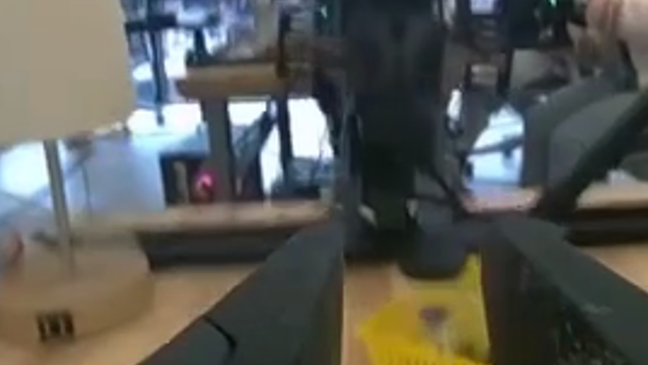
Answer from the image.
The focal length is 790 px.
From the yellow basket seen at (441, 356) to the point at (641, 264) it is 32.3 cm.
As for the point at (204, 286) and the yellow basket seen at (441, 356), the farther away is the point at (204, 286).
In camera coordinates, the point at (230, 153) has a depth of 218.6 cm.
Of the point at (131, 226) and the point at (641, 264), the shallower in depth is the point at (641, 264).
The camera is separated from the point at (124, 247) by 76.5 cm.
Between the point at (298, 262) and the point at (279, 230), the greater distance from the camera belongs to the point at (279, 230).
